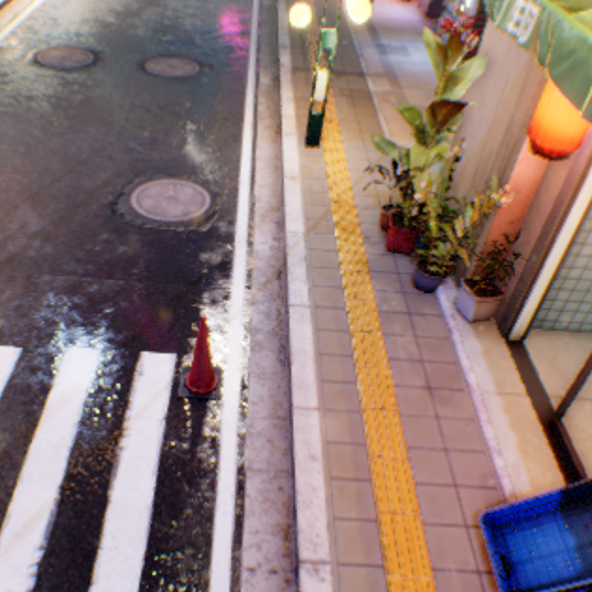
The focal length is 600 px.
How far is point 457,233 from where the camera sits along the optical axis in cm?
623

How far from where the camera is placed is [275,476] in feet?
16.1

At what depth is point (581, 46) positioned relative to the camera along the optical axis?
3.36m

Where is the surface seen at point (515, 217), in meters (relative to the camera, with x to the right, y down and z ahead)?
(2.12, -0.77, 6.07)

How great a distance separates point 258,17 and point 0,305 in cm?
1145

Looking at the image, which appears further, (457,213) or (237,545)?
(457,213)

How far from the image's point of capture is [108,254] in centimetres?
693

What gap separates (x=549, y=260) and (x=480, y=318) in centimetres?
101

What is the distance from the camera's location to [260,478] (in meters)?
4.89

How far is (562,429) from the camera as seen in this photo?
5.29 m

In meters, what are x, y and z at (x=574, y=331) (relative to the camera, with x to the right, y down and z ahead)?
(2.90, 0.38, 6.55)

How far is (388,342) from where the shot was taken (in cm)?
606

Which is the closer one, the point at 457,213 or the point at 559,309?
the point at 559,309

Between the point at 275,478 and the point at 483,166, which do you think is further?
the point at 483,166

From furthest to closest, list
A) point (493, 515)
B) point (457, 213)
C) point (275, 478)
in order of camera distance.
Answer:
point (457, 213)
point (275, 478)
point (493, 515)

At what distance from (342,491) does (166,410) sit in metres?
1.72

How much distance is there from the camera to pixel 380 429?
5195 millimetres

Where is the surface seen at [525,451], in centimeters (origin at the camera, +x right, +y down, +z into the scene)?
(192, 132, 522)

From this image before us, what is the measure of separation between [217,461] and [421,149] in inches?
150

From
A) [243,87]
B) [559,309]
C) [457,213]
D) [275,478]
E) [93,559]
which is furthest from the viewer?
[243,87]

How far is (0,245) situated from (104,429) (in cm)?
307

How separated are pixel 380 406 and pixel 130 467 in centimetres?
222

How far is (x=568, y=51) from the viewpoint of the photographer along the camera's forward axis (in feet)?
11.4
